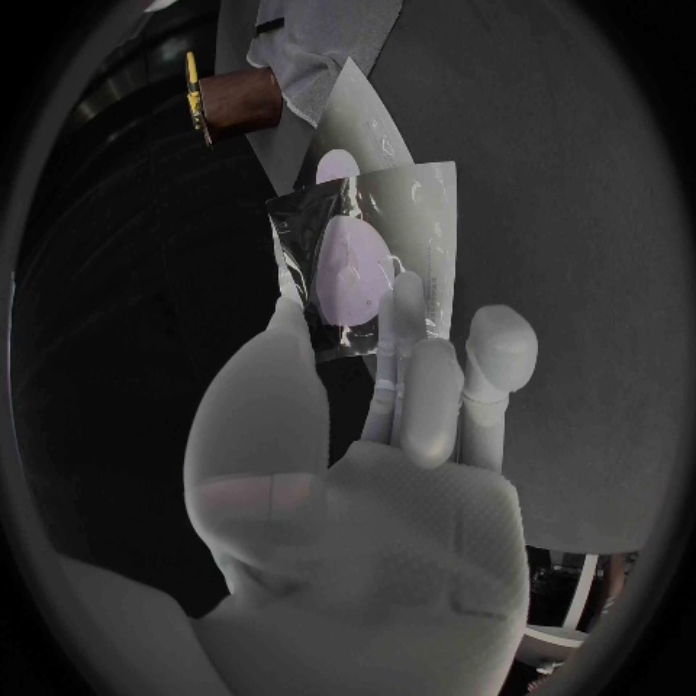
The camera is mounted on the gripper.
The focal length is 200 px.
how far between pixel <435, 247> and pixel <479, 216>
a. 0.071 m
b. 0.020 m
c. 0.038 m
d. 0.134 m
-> c
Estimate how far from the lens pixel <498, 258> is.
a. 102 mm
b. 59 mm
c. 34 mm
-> a
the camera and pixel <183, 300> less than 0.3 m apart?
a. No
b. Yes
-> a
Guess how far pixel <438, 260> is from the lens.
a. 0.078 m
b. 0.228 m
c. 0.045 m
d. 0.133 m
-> d
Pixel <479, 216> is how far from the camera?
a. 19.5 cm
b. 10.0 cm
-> b
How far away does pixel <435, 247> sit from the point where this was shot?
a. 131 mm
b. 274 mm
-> a
